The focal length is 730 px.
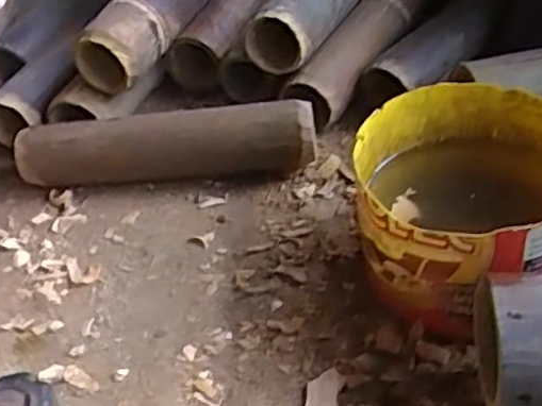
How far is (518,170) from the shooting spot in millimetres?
492

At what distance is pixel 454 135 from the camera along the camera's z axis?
0.503 metres

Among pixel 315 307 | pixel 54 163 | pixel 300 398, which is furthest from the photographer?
pixel 54 163

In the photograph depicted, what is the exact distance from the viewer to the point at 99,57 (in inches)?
23.83

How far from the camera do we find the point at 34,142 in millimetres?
588

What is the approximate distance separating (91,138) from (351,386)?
0.292 metres

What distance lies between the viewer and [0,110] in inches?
25.13

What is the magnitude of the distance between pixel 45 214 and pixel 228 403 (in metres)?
0.242

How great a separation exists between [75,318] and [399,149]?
252 mm

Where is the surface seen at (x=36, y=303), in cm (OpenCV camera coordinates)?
(-16.7, 7.2, 52.2)

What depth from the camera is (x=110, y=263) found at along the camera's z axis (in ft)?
1.784

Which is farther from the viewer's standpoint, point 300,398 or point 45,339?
point 45,339

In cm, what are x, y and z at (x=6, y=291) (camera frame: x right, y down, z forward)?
(-19.3, 6.5, 53.8)

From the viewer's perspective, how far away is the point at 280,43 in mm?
594

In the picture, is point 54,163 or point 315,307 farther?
point 54,163

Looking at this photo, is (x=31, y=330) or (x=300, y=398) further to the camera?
(x=31, y=330)

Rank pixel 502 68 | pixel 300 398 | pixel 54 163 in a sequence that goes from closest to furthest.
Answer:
pixel 300 398 < pixel 502 68 < pixel 54 163

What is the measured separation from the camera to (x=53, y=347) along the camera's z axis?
19.22 inches

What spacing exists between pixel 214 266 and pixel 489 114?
0.218 metres

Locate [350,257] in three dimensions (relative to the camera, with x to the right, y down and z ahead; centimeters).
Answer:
(5.6, 3.8, 51.1)

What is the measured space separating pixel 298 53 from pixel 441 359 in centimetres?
27.3

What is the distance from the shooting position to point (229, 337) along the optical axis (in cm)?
47.5

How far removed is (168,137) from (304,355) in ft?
0.694
